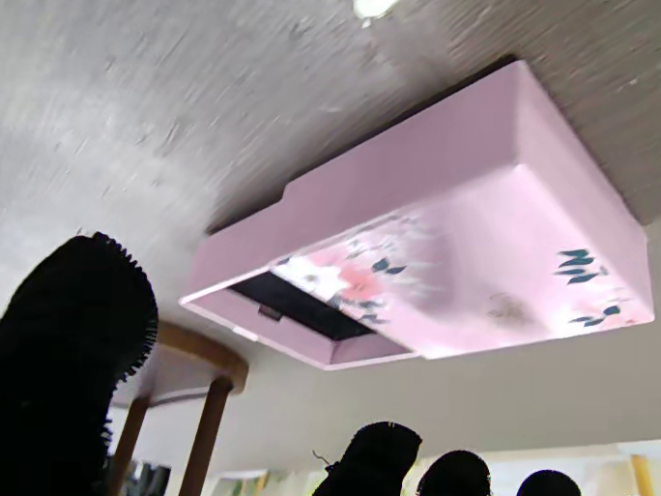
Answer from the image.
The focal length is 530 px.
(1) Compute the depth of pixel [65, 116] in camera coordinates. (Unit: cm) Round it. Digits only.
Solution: 18
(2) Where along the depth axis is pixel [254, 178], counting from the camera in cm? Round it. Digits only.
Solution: 20
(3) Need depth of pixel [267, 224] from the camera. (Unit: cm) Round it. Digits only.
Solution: 19
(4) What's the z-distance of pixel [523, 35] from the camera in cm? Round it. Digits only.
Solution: 12
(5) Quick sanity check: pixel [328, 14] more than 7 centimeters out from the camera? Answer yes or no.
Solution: yes
